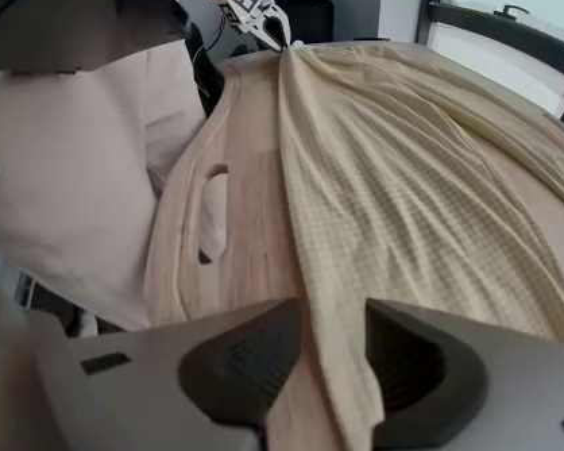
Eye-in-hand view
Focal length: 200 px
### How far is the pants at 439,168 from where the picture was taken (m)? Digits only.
0.161

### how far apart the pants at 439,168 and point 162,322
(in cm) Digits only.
28.5

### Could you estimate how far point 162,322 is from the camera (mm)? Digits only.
149

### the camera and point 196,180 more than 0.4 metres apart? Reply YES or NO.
NO

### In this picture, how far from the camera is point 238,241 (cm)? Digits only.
17.2

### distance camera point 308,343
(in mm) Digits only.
117

